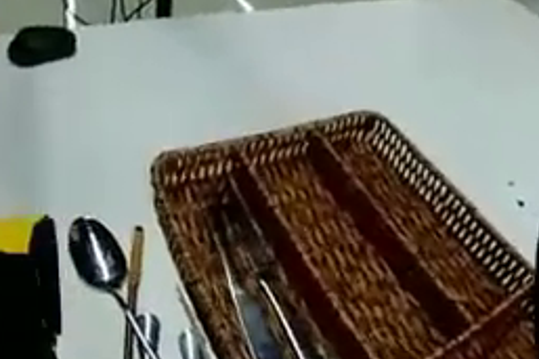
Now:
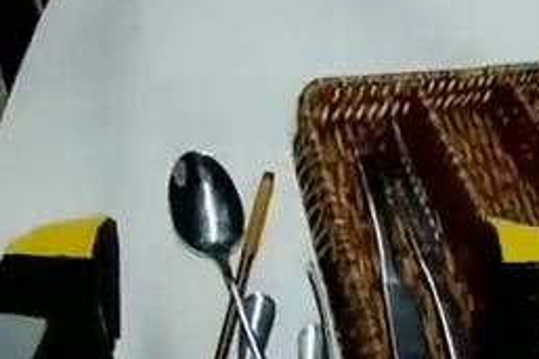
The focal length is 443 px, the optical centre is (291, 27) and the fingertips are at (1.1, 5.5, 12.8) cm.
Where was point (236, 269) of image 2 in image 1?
[126, 297]
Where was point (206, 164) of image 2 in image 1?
[92, 225]
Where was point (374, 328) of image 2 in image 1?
[220, 322]
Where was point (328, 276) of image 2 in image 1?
[190, 294]
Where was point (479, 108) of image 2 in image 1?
[301, 156]
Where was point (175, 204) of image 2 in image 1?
[74, 254]
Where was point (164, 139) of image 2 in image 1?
[59, 209]
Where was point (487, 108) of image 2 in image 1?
[308, 155]
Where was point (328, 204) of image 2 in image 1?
[178, 243]
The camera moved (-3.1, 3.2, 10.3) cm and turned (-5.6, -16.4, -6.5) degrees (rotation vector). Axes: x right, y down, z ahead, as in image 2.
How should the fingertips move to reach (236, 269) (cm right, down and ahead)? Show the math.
In image 1: (126, 297)
Lens distortion: too large to triangulate
Estimated depth ≈ 22.7 cm
Right of the camera ≈ -3.2 cm
Down from the camera ≈ 14.0 cm
From the fingertips = (right, down, depth) - fingertips = (-3.2, 14.0, 22.7) - (1.1, 5.5, 12.8) = (-4.3, 8.5, 9.9) cm
Between the fingers? no
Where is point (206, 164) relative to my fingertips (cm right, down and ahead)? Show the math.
In image 1: (92, 225)
Lens distortion: too large to triangulate
Estimated depth ≈ 25.5 cm
Right of the camera ≈ -5.1 cm
Down from the camera ≈ 8.3 cm
From the fingertips = (right, down, depth) - fingertips = (-5.1, 8.3, 25.5) - (1.1, 5.5, 12.8) = (-6.2, 2.8, 12.7) cm
Between the fingers? no
